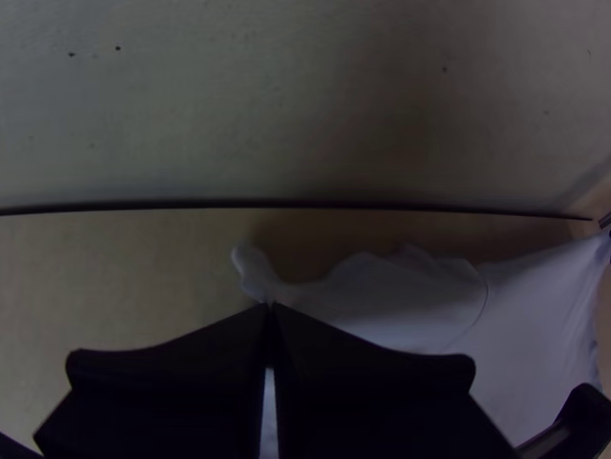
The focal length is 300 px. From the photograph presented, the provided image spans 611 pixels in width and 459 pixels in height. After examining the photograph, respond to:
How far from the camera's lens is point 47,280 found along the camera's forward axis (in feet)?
0.539

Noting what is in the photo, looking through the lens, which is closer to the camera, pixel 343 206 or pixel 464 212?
pixel 343 206

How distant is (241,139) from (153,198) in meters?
0.103

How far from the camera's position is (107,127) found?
0.502ft

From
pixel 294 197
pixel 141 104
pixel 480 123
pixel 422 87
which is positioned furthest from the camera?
pixel 294 197

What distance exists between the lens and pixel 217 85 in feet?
0.488

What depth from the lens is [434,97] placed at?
176mm

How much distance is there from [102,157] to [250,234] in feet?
0.433

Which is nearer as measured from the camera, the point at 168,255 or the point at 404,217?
the point at 168,255

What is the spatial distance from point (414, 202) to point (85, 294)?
32.0 cm

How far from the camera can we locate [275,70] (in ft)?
0.482

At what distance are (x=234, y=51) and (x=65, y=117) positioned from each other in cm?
12.0

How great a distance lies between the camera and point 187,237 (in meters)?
0.214

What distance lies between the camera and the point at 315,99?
6.75 inches

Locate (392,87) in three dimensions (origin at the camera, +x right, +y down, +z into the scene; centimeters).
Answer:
(5.8, -9.1, 16.8)

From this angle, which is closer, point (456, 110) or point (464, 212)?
point (456, 110)

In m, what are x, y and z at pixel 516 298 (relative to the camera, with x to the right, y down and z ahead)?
(0.213, 0.067, 0.231)

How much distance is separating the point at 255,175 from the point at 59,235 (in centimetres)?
17.7

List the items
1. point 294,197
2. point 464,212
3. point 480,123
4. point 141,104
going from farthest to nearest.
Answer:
point 464,212 → point 294,197 → point 480,123 → point 141,104

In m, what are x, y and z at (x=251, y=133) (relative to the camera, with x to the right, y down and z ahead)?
(-0.035, -0.065, 0.189)

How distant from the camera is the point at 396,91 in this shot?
0.171 meters

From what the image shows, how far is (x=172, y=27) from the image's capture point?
10.9 centimetres

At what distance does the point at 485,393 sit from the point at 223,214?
0.970 feet
